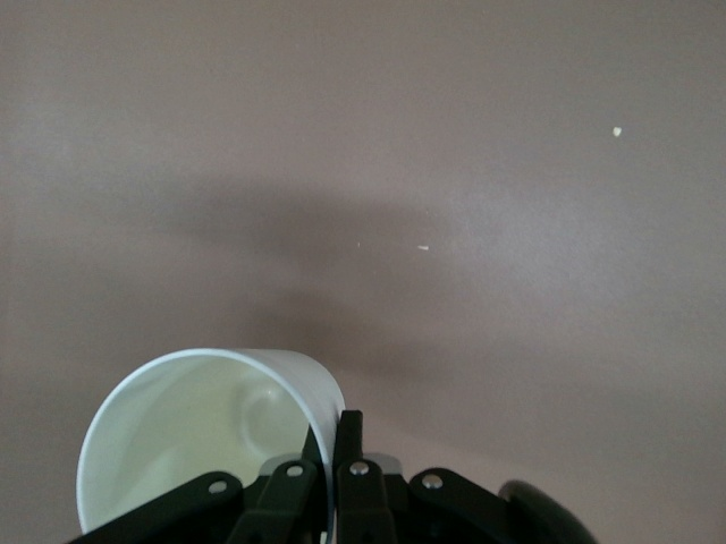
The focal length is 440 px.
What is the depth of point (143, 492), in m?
0.16
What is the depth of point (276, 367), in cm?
14.2
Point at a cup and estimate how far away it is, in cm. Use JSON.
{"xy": [195, 413], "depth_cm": 18.2}
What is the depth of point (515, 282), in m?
0.26
